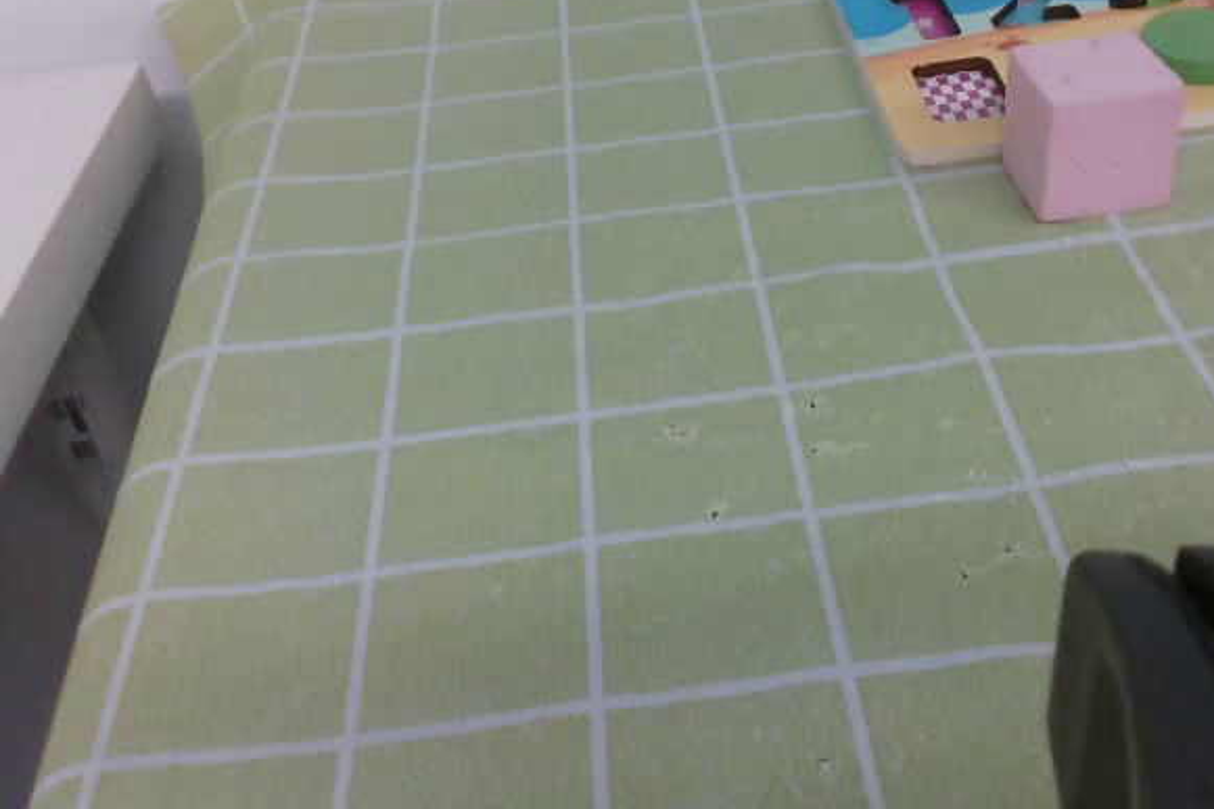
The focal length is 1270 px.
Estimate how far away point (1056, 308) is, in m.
0.323
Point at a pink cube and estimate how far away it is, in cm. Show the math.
Location: (1093, 118)
Opposite edges: (1082, 37), (1104, 212)
Size in pixels = sqrt((1104 - 1082)^2 + (212 - 37)^2) = 176 px
Real size ≈ 4.8 cm
Depth = focal length * real size / size in pixels = 1270 * 4.8 / 176 = 34.6 cm
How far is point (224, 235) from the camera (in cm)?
39.1
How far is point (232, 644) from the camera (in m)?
0.266
